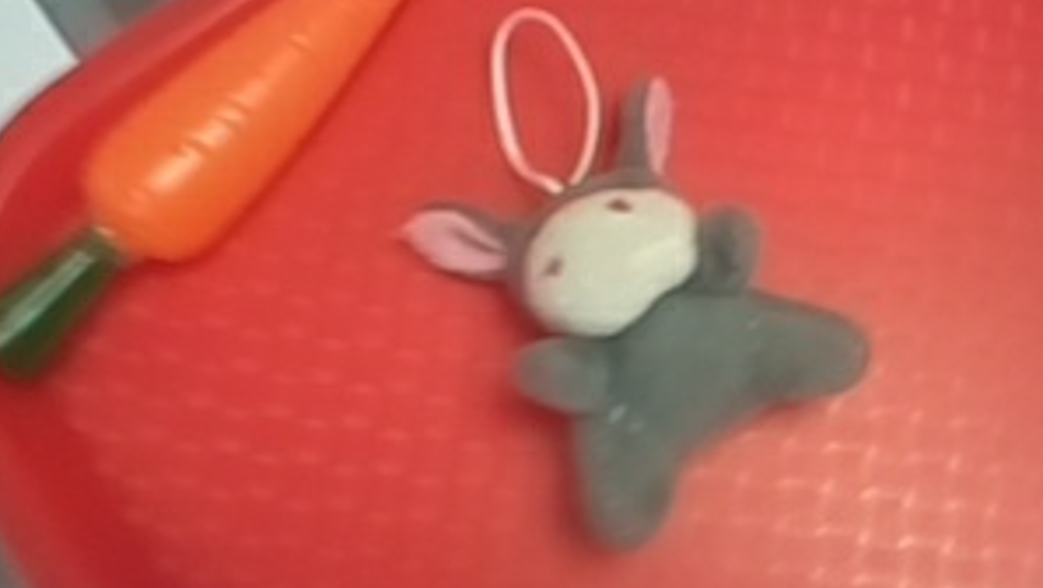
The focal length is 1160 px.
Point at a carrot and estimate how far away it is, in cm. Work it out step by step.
Location: (215, 134)
Edges: (161, 84), (265, 188)
Span in the image = sqrt((265 - 161)^2 + (188 - 84)^2) = 147 px
Physical span: about 2.7 cm
Distance from the camera = focal length * physical span / span in the image = 1160 * 2.7 / 147 = 21.3 cm
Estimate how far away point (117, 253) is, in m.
0.22
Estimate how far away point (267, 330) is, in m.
0.23
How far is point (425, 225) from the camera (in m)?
0.23
